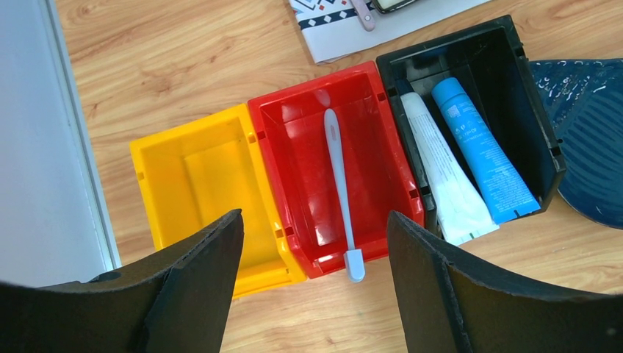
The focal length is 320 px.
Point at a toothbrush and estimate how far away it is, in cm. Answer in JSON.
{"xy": [353, 255], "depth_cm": 28.5}
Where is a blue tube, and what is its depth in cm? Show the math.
Location: (511, 202)
Opposite edges: (434, 86), (518, 215)
Apparent size = √((518 - 434)² + (215 - 86)²) = 154 px
True size ≈ 14.6 cm
Depth = focal length × true size / apparent size = 320 × 14.6 / 154 = 30.3 cm
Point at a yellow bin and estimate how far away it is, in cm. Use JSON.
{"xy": [202, 176], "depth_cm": 36.8}
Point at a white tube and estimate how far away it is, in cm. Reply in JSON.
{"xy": [463, 216], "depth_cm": 29.0}
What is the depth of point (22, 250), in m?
0.325
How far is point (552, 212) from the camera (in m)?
0.331
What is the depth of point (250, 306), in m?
0.360
